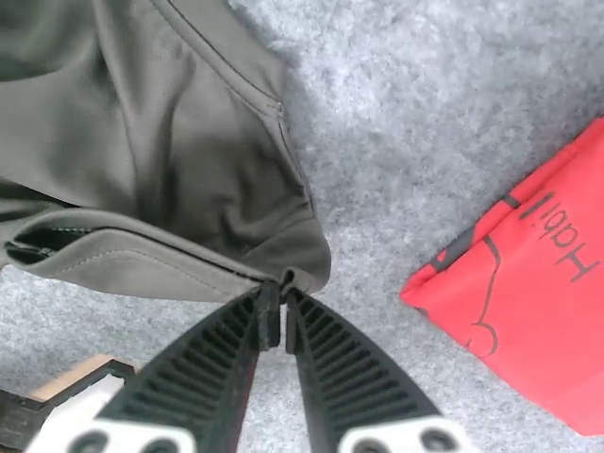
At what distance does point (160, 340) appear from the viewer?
24.7 centimetres

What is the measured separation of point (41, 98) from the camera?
0.606 feet

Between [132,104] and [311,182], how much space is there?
0.292 ft

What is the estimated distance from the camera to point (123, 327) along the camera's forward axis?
24.4cm

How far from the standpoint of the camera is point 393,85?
0.197m

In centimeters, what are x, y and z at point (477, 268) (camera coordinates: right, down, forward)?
(8.3, 2.1, 21.4)

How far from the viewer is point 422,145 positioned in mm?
208

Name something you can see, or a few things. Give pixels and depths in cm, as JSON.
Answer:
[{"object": "olive shirt", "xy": [189, 160], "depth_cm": 20.6}, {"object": "red shirt", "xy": [528, 293], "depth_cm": 22.3}]

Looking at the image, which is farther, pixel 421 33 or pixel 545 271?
pixel 545 271

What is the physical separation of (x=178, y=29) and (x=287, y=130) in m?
0.061

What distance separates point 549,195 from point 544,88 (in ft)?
0.165

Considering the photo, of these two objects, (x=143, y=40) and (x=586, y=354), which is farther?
(x=586, y=354)

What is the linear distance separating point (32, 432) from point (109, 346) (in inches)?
3.39

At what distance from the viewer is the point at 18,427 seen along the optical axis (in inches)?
10.51

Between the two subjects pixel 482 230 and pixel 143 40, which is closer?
pixel 143 40

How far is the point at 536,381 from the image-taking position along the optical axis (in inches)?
9.37

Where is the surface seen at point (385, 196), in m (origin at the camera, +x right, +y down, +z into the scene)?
(0.038, -0.016, 0.218)

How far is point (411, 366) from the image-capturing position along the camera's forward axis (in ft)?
0.850
